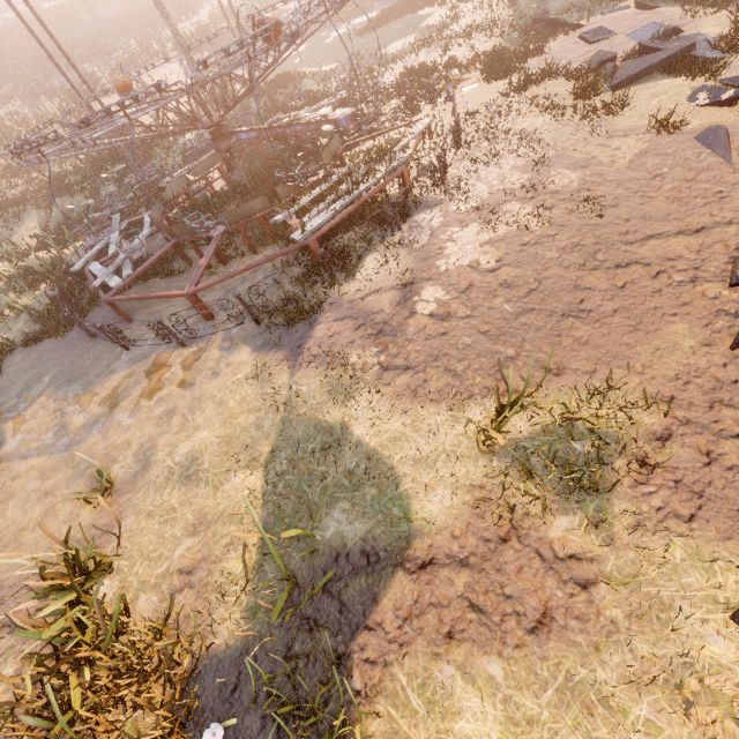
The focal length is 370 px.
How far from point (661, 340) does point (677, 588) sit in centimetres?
326

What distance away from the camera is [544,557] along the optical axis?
397 centimetres

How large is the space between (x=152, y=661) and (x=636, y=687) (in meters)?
5.14

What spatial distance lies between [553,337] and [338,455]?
12.5 feet

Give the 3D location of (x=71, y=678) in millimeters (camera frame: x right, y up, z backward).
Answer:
(-3585, -3709, -4438)

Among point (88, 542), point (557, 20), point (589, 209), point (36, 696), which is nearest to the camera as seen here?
point (36, 696)

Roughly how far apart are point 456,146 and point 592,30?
9.39 meters

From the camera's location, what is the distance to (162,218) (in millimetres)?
12711

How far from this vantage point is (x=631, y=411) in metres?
4.78

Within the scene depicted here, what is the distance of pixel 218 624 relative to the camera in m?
4.45

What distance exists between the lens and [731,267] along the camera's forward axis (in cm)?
564

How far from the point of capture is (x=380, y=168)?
9320 millimetres

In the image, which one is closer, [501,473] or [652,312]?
[501,473]

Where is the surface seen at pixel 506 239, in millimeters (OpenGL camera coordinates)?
(2670, 2535, -7211)

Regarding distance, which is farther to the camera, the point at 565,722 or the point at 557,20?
the point at 557,20

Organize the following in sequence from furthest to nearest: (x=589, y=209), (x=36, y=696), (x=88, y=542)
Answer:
(x=589, y=209)
(x=88, y=542)
(x=36, y=696)

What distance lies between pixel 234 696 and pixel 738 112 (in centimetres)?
1364

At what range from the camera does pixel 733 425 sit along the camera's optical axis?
14.1ft

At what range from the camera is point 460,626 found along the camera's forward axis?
3734mm

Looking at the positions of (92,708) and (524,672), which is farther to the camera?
(92,708)

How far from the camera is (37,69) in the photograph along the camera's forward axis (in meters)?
37.1

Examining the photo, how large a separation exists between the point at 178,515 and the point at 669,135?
12.4 m

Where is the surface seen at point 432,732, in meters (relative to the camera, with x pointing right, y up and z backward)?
(0.57, -3.28, -3.34)
